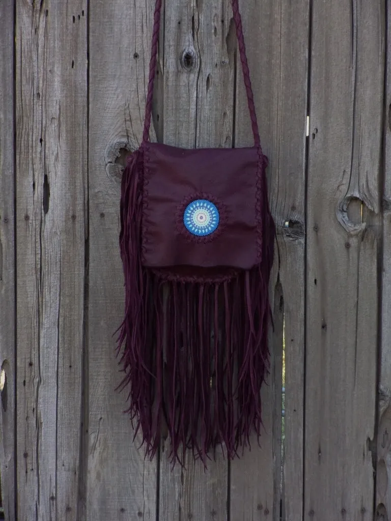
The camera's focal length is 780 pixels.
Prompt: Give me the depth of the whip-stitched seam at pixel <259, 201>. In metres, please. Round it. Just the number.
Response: 1.4

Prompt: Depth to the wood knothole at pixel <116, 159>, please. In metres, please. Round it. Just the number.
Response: 1.5

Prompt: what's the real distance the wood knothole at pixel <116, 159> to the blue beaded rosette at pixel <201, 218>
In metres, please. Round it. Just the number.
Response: 0.2

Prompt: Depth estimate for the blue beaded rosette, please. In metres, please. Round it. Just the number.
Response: 1.4

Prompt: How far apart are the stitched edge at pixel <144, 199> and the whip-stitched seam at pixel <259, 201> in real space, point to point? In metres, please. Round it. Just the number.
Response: 0.2

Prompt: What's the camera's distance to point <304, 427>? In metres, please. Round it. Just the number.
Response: 1.5

